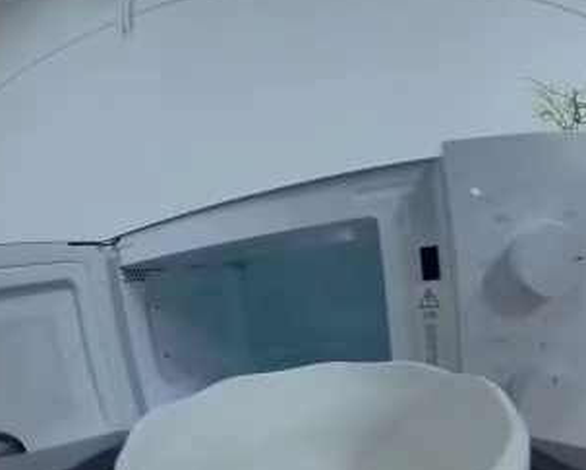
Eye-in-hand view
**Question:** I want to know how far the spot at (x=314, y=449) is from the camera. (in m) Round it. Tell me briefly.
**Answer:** About 0.09 metres from the camera.

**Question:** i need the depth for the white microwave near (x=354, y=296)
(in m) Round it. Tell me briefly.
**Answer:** Its depth is about 0.46 metres.

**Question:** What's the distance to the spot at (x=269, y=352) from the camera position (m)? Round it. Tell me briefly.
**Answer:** It's about 0.48 metres away.

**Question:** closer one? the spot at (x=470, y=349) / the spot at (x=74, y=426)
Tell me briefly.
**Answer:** The spot at (x=470, y=349) sits closer.

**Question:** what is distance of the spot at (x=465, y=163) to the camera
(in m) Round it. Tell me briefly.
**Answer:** It's about 0.15 metres away.

